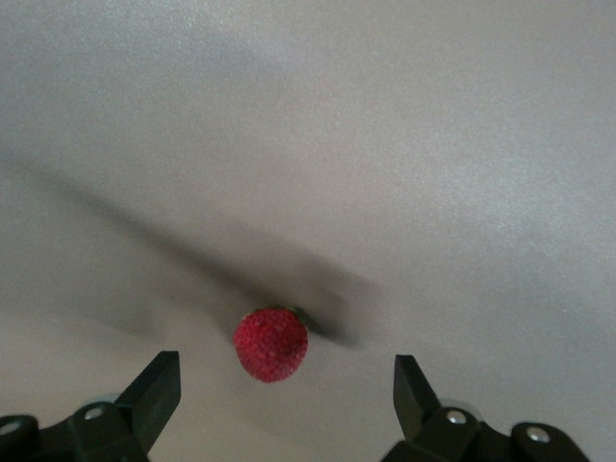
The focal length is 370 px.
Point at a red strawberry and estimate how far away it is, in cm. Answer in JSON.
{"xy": [270, 337], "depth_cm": 15.2}
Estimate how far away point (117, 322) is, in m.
0.170
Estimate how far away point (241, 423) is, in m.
0.185
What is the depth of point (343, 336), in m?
0.172
